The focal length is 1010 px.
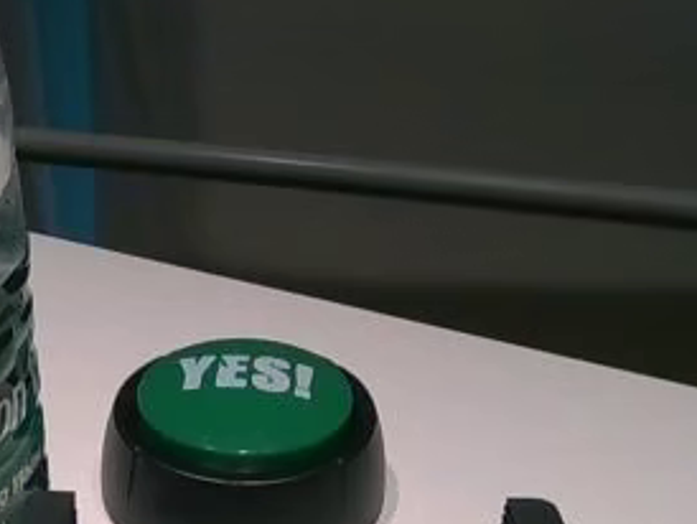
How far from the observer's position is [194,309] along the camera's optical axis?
41.6 cm

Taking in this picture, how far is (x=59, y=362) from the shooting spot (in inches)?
14.69

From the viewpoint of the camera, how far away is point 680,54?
63.3cm

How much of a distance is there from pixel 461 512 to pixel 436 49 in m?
0.427

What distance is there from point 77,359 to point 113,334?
0.024 metres

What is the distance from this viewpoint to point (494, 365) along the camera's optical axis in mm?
384

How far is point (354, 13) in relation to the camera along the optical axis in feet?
2.236

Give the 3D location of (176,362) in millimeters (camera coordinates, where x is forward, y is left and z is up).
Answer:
(301, 52, -31)

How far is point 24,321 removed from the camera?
0.169 m

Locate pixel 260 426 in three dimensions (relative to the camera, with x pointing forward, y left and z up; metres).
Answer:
(0.279, 0.025, -0.046)

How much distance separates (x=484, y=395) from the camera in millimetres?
364

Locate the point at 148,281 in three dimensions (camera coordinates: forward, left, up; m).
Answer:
(0.440, 0.089, -0.009)

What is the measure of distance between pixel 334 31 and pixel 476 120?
0.111 metres

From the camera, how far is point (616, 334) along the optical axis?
729 millimetres

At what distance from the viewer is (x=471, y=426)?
13.64 inches
